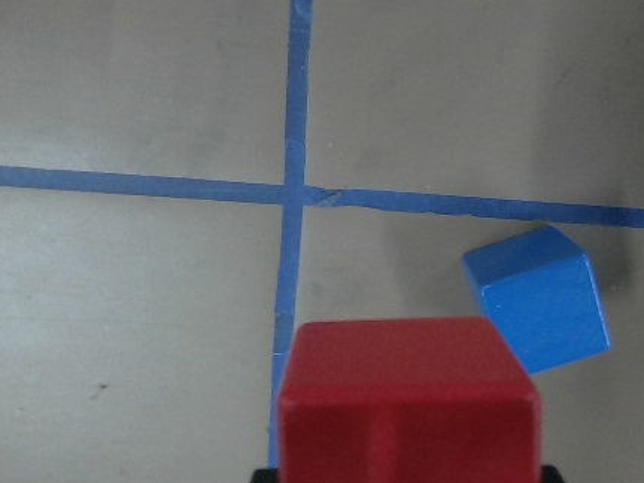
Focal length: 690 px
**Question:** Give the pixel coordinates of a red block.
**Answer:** (407, 470)

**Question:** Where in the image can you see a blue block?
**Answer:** (538, 297)

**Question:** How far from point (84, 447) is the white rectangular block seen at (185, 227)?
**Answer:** I don't see a white rectangular block.

